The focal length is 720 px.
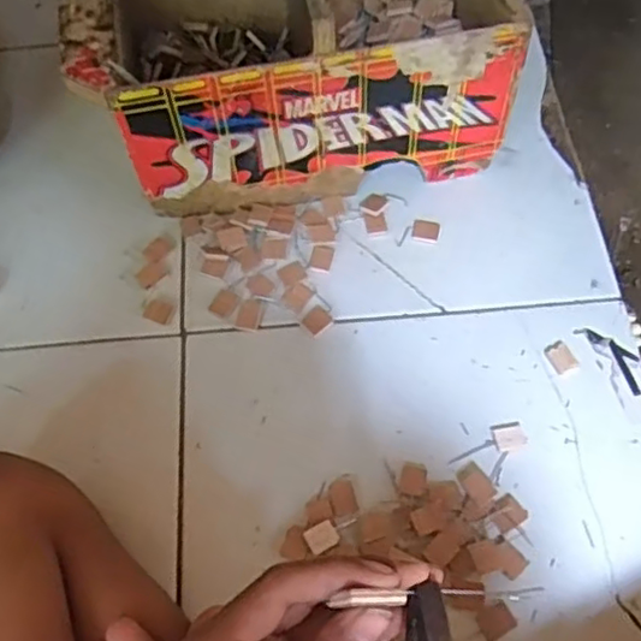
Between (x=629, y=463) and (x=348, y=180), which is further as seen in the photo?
(x=348, y=180)

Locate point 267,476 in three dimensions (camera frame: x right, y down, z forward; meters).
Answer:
(-0.043, 0.127, 0.585)

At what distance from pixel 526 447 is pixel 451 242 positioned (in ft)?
0.683

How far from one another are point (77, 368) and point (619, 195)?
641 mm

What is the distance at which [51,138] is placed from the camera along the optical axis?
2.478 ft

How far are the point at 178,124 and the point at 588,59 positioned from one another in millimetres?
623

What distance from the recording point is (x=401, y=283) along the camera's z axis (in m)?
0.670

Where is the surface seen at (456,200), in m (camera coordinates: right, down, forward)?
(0.132, -0.117, 0.707)

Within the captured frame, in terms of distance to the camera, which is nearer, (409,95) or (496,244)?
(409,95)

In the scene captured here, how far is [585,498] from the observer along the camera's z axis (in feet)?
1.855

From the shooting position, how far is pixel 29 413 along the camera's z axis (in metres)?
0.621

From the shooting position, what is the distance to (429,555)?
1.774ft

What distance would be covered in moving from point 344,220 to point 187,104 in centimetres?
19.3

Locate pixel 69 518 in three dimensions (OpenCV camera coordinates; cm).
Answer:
(-16.8, 13.3, 48.1)

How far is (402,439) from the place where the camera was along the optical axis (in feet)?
1.950

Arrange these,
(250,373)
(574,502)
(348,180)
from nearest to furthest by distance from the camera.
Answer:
(574,502)
(250,373)
(348,180)

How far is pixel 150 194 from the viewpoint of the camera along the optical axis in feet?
2.164

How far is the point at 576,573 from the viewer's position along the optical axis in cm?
53.8

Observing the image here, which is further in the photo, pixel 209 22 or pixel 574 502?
pixel 209 22

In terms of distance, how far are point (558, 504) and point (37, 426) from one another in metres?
0.433

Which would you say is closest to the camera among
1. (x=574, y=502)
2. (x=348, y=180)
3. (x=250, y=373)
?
(x=574, y=502)

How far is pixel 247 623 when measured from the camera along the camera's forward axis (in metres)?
0.285
